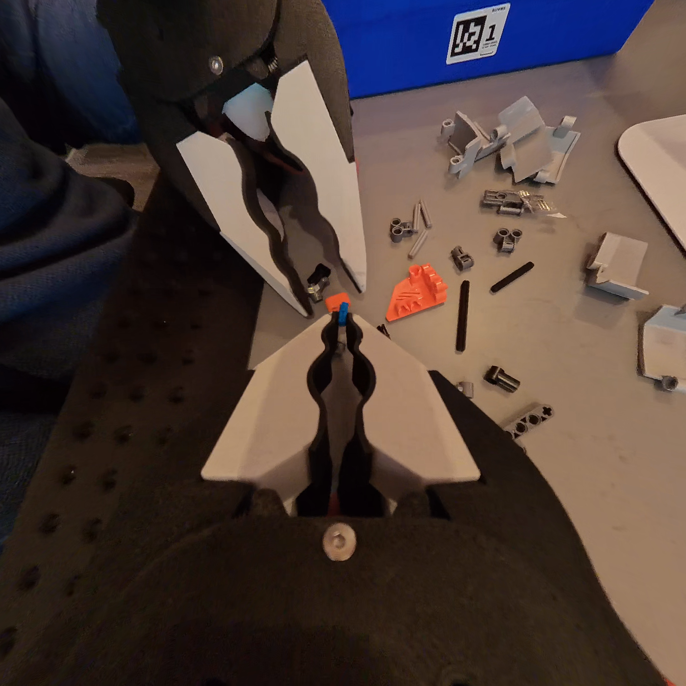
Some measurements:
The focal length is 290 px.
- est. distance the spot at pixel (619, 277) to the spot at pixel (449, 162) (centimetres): 14.0
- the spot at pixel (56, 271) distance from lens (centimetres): 17.1
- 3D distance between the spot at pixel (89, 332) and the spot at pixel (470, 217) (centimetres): 26.7
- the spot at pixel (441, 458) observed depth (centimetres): 6.8
